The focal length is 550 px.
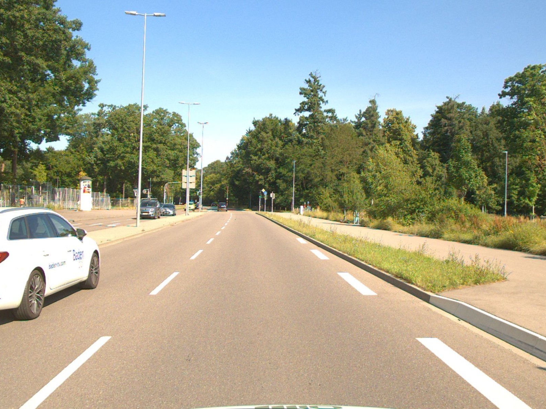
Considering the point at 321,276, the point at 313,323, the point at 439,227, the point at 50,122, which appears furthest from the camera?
the point at 50,122

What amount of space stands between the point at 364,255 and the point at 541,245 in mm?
7145

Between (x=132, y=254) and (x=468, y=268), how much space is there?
397 inches

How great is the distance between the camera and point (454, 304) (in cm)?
796

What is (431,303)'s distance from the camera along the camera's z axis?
8.60 metres

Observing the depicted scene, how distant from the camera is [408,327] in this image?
691 centimetres

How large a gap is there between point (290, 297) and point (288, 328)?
100 inches

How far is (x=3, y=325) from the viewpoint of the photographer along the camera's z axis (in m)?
6.21

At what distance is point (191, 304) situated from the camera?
842cm

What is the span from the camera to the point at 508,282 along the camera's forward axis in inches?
406

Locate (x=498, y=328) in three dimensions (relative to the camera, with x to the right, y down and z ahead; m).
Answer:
(2.70, 1.42, 6.63)

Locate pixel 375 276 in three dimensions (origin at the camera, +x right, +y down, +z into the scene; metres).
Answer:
(2.17, 1.46, 11.67)

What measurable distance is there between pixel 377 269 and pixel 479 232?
1174cm

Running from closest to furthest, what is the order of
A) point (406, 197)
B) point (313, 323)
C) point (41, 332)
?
point (41, 332) < point (313, 323) < point (406, 197)

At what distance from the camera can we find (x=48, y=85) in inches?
2101

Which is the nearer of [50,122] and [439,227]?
[439,227]

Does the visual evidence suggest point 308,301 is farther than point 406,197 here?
No

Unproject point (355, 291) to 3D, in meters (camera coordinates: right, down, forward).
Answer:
(1.45, 1.47, 9.77)

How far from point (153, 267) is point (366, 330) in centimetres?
784

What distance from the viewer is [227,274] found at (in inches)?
473

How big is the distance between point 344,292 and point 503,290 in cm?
262

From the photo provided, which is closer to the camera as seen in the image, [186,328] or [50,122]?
[186,328]

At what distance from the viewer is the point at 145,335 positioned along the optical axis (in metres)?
6.44
